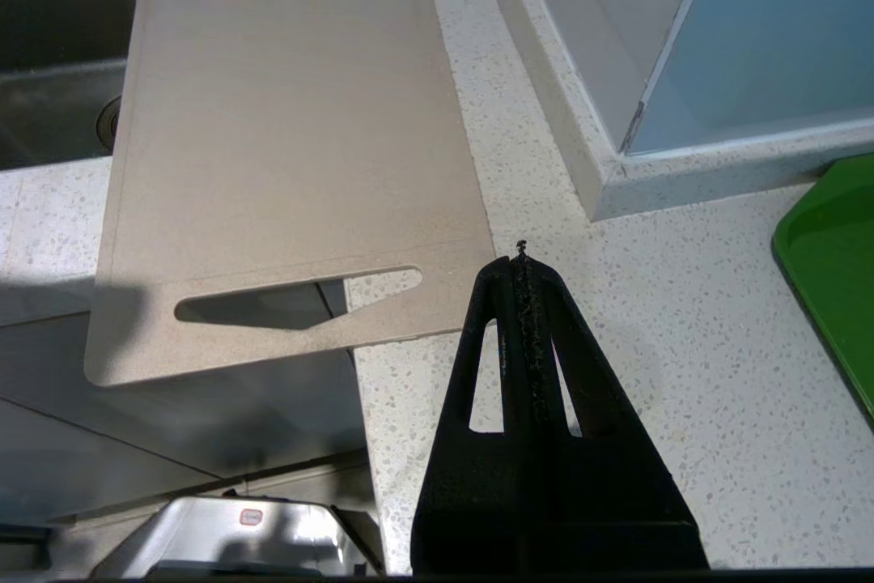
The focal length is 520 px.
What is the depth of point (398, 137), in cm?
38.5
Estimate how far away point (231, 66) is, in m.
0.409
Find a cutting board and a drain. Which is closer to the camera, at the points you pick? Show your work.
Cutting board: pixel (294, 179), depth ≈ 36.5 cm
Drain: pixel (103, 118), depth ≈ 65.2 cm
Depths: 36.5 < 65.2
Closer to the camera: cutting board
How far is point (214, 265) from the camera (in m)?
0.334
